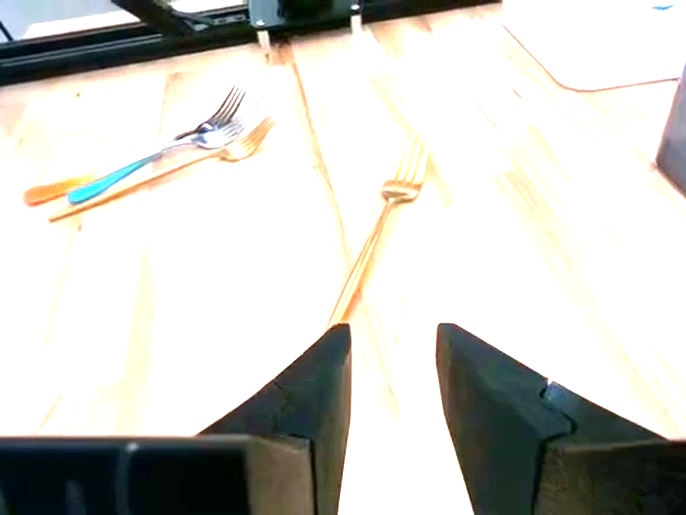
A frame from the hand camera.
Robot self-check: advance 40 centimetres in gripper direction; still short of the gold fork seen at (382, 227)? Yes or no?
No
